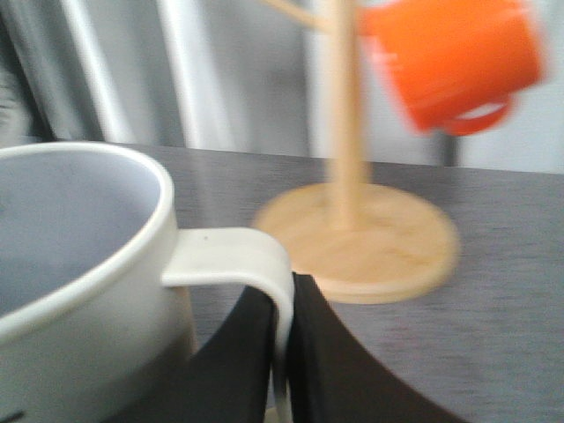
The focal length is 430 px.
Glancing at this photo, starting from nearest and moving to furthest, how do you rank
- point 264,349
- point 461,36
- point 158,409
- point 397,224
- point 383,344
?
point 158,409 < point 264,349 < point 461,36 < point 383,344 < point 397,224

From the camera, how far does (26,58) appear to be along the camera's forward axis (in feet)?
1.009

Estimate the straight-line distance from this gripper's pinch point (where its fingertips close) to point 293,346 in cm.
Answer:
2.2

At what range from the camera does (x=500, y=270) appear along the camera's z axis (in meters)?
0.266

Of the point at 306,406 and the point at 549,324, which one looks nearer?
the point at 306,406

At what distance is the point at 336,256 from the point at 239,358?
199 millimetres

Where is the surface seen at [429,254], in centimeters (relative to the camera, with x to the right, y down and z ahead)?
(9.3, 3.3, 26.8)

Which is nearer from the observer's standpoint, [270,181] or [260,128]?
[270,181]

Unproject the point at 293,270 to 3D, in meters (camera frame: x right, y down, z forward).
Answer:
(0.009, 0.042, 0.262)

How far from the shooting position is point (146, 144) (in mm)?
492

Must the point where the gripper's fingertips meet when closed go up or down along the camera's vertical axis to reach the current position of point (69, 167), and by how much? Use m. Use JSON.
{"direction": "up", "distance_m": 0.042}

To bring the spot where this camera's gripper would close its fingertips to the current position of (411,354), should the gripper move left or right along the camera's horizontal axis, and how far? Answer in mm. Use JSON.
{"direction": "right", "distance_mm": 62}

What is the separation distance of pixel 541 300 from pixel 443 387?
3.48 inches

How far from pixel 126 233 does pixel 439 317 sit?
0.173 metres

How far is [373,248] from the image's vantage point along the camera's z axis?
0.274m

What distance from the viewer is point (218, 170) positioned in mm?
409

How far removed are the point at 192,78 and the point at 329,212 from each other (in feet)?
0.678

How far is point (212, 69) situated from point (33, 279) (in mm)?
302

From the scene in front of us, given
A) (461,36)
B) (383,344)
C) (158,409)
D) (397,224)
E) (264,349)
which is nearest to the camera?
(158,409)

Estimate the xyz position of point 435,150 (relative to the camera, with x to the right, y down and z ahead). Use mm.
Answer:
(143, -46, 396)

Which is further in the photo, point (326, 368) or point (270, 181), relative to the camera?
point (270, 181)

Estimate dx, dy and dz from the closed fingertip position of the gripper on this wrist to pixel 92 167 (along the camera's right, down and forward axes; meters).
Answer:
(-0.060, -0.042, 0.018)

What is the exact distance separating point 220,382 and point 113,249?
0.092 metres

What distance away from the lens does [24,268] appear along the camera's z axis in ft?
0.464

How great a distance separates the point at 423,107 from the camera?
21.2 centimetres

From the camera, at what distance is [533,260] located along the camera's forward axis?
272 millimetres

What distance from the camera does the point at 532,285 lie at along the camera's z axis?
0.829ft
